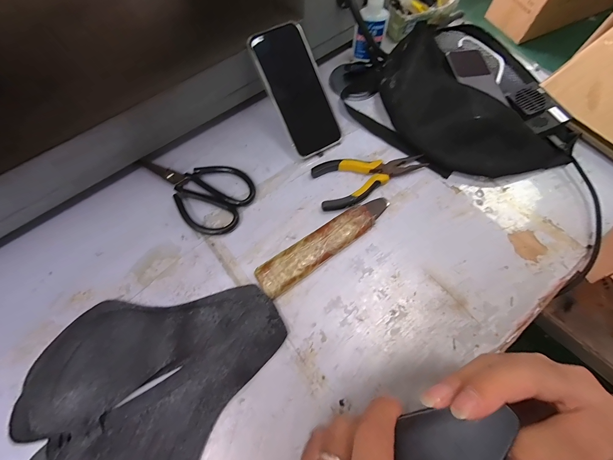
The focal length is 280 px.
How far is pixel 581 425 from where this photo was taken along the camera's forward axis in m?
0.161

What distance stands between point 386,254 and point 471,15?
2.197 metres

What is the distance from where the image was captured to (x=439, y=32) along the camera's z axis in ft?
1.487

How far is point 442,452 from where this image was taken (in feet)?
0.603

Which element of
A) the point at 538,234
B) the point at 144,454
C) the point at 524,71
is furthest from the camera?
the point at 524,71

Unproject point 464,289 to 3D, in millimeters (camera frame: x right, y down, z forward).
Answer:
(188, 71, 330)

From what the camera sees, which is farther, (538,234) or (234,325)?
(538,234)

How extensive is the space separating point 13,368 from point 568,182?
713 mm

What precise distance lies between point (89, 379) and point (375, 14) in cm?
58.7

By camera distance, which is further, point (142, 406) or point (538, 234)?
point (538, 234)

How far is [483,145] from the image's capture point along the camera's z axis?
1.245ft

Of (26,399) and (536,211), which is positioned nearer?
(26,399)

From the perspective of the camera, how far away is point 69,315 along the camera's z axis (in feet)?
1.056

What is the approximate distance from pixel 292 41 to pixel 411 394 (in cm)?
44.5

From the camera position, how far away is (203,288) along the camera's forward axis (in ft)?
1.093

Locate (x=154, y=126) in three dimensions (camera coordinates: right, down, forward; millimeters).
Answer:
(-205, -139, 376)

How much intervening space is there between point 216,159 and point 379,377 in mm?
346

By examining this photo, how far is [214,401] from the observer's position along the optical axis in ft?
0.918

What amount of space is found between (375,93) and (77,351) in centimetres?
51.5

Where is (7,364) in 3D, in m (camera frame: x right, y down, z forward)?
(-0.322, 0.144, 0.300)

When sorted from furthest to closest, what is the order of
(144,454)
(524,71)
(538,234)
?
(524,71) > (538,234) > (144,454)

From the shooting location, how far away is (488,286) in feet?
1.083

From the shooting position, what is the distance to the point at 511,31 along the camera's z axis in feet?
5.538
